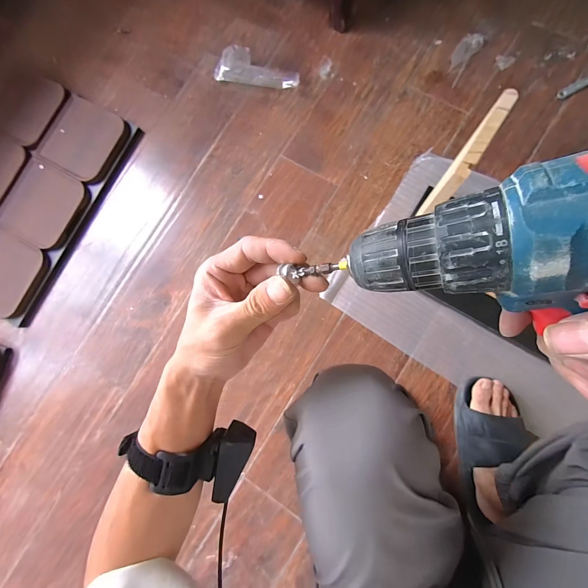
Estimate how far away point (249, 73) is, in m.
0.692
